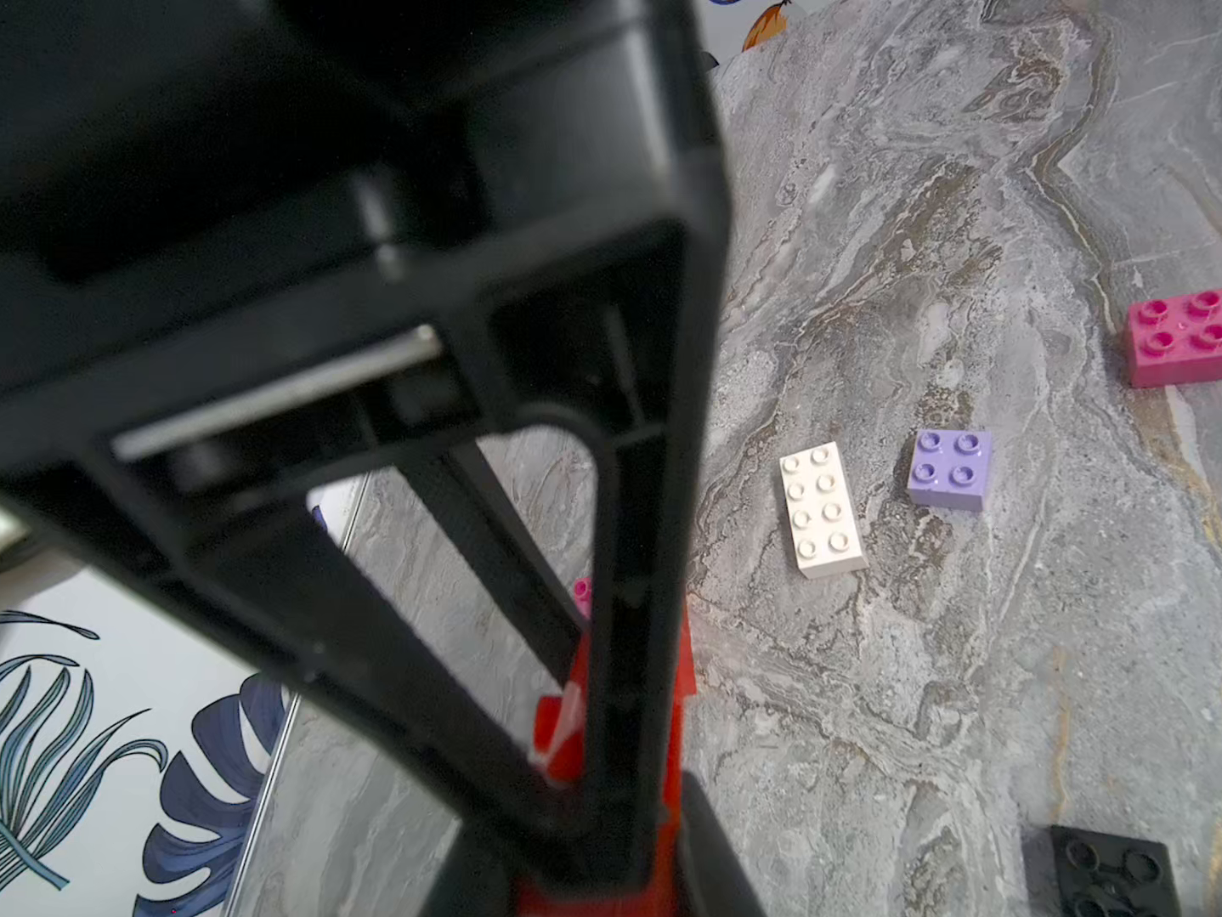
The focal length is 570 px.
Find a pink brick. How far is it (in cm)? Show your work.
Position in the image: (1183, 341)
Opposite edges: (1177, 297), (1187, 383)
Size in pixels = √((1187 − 1177)² + (383 − 297)²) = 87 px
Real size ≈ 3.6 cm
Depth = focal length × real size ÷ size in pixels = 570 × 3.6 ÷ 87 = 23.6 cm
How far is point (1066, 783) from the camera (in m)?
0.227
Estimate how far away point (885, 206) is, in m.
0.382
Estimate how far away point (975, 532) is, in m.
0.278
